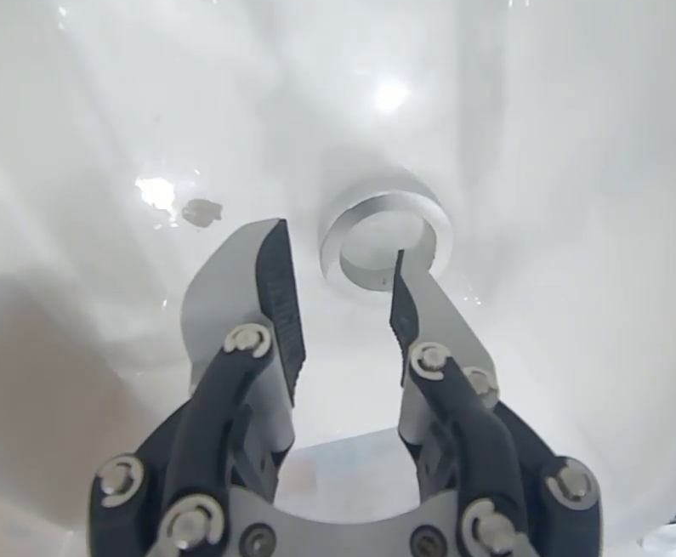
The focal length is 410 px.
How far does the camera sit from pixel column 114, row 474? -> Around 7 cm.
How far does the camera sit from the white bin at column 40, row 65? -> Around 11 cm.
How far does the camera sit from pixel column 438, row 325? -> Around 10 cm.
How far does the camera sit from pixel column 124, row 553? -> Around 6 cm.
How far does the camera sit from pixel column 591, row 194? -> Around 16 cm.
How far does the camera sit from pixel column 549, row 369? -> Around 22 cm.
